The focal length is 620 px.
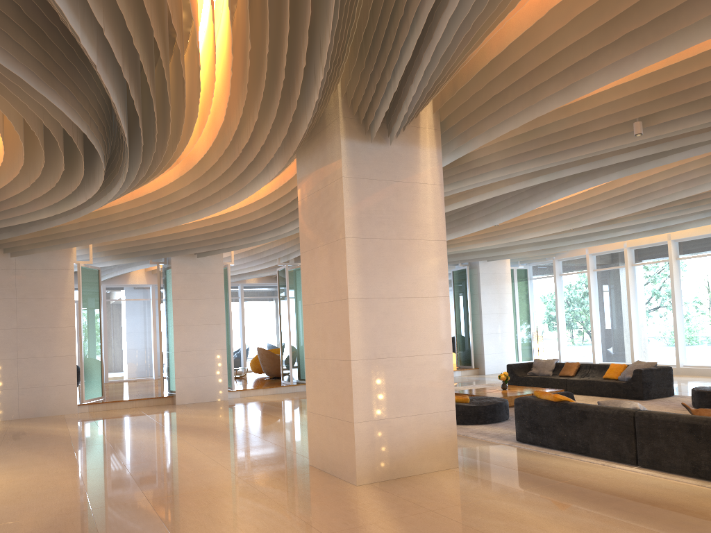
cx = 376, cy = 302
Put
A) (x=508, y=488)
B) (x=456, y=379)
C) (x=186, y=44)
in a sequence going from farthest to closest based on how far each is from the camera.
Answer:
1. (x=456, y=379)
2. (x=186, y=44)
3. (x=508, y=488)

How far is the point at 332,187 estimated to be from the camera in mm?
6509

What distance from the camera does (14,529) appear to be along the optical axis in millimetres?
5257

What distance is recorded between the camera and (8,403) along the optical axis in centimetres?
1321

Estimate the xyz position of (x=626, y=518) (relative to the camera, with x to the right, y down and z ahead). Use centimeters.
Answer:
(193, 167, 475)

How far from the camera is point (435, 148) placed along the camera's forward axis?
6.86 meters

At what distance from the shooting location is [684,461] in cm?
582

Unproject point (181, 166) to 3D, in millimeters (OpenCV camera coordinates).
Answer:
(-2833, -1972, 8934)

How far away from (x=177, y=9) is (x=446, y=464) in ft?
16.4

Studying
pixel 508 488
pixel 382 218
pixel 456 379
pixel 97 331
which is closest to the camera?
pixel 508 488

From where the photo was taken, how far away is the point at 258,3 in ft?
18.8

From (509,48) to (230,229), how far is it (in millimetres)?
8446

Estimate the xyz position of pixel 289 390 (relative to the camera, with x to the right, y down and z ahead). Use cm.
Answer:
(-229, 233, 1625)

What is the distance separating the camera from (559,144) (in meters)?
7.40

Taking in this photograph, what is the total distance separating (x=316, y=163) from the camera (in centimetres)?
687

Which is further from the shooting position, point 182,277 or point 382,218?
point 182,277

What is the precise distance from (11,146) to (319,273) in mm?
4978

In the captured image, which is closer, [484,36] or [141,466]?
[484,36]

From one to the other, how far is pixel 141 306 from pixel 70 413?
8297 mm

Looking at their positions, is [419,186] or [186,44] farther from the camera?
[186,44]

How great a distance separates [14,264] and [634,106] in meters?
12.7

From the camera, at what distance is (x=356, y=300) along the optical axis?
627cm

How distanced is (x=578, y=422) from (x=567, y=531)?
2.61 metres
